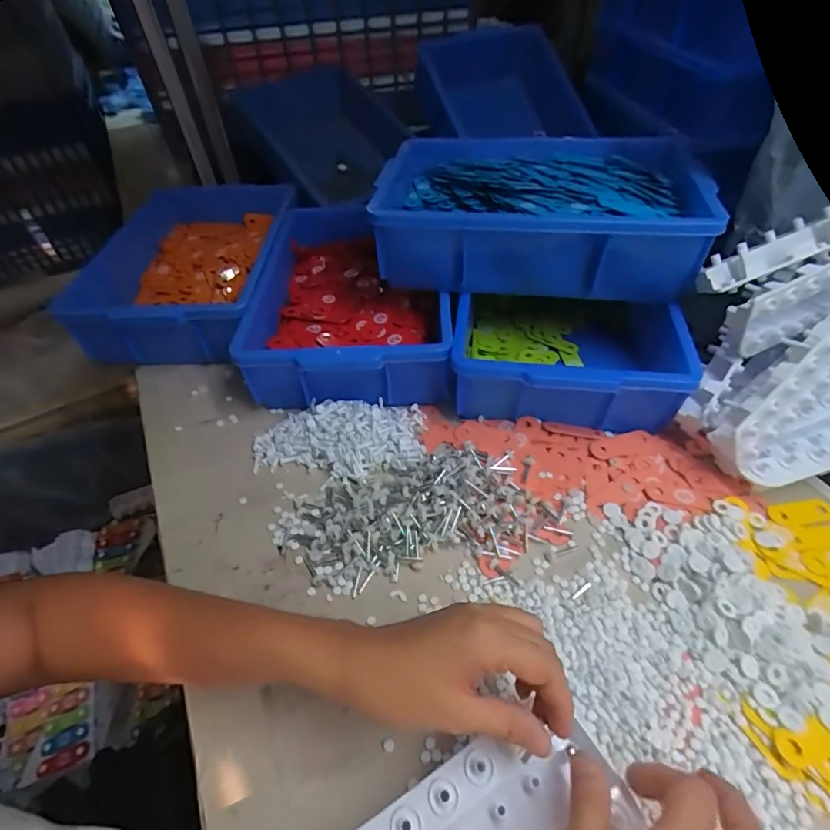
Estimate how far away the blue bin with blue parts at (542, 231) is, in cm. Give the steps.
Opposite edges: (370, 218), (729, 218)
Actual size: about 43.7 cm
Apparent size = 729 - 370 = 359 px
Focal length: about 460 px
Distance from the camera = focal length * actual size / apparent size = 460 * 43.7 / 359 = 56.0 cm
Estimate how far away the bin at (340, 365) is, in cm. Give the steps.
Opposite edges: (232, 338), (453, 338)
Actual size: about 30.5 cm
Apparent size = 453 - 232 = 221 px
Distance from the camera = focal length * actual size / apparent size = 460 * 30.5 / 221 = 63.5 cm
